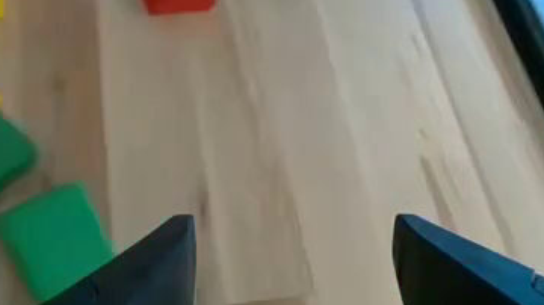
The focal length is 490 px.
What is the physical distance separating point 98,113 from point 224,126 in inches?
2.35

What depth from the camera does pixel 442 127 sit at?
313 millimetres

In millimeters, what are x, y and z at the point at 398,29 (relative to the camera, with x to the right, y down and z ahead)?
(86, -84, 339)

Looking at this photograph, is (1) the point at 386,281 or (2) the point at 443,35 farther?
(2) the point at 443,35

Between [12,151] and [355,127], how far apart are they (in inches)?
6.95

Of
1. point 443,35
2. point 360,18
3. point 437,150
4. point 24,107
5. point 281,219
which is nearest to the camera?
point 24,107

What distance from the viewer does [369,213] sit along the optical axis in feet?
0.84

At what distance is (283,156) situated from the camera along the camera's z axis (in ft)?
0.82

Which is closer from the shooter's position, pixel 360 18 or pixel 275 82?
pixel 275 82

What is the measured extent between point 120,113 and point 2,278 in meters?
0.08

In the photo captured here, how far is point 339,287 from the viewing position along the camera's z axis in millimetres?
231

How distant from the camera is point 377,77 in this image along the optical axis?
307mm

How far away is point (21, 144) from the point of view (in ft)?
0.59

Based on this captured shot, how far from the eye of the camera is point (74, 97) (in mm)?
212

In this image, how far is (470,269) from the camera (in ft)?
0.26

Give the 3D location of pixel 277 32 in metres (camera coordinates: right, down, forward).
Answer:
(0.003, -0.070, 0.286)

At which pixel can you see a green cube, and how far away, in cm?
(58, 240), 16.6 cm

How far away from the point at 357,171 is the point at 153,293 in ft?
0.67
